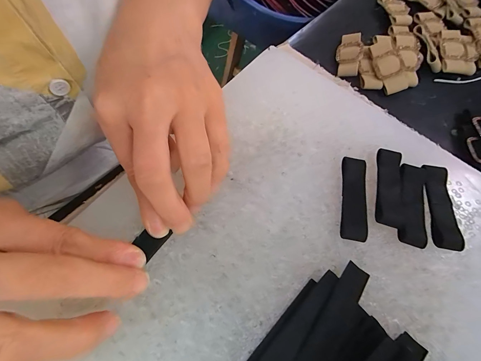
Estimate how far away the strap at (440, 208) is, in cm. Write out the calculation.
Opposite edges: (430, 165), (450, 250)
Physical size ≈ 6.0 cm
Size in pixels = √((450 − 430)² + (250 − 165)²) = 87 px
Focal length ≈ 250 px
Depth = focal length × physical size / size in pixels = 250 × 6.0 / 87 = 17.2 cm
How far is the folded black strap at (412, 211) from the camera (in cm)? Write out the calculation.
Opposite edges: (408, 164), (412, 246)
Physical size ≈ 5.7 cm
Size in pixels = √((412 − 408)² + (246 − 164)²) = 82 px
Depth = focal length × physical size / size in pixels = 250 × 5.7 / 82 = 17.4 cm
